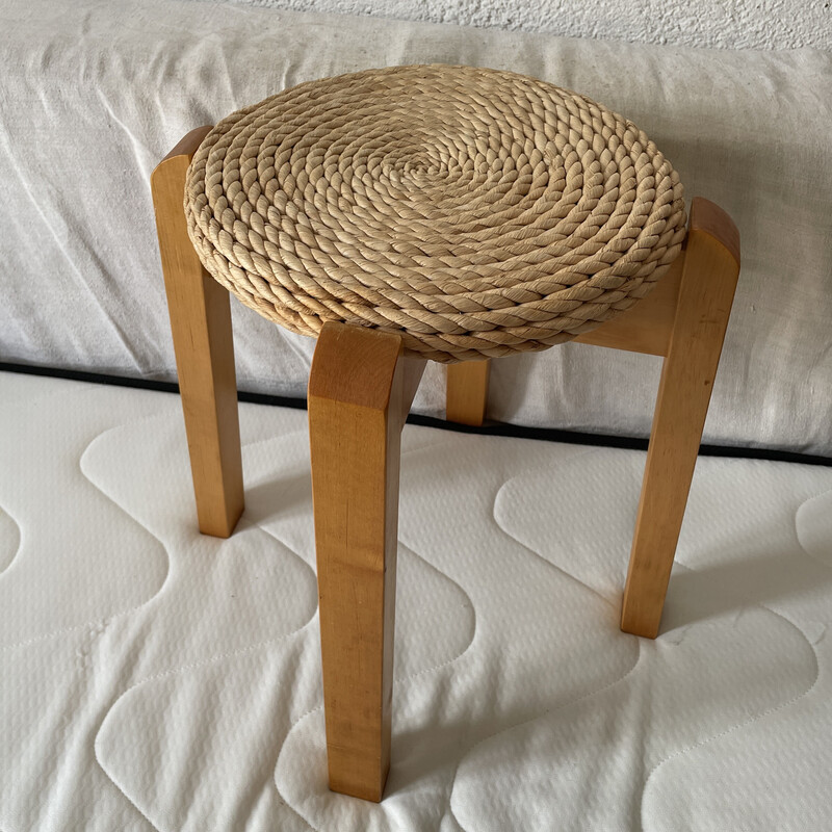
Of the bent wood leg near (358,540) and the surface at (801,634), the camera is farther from the surface at (801,634).
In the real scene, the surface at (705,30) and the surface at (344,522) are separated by 0.68 m, point to point.
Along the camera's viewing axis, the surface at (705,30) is 1.24 m out.
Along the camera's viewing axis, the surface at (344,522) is 0.83 m out.
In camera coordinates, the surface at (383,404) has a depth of 0.78 m.
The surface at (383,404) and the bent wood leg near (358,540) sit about 0.11 m from each other.
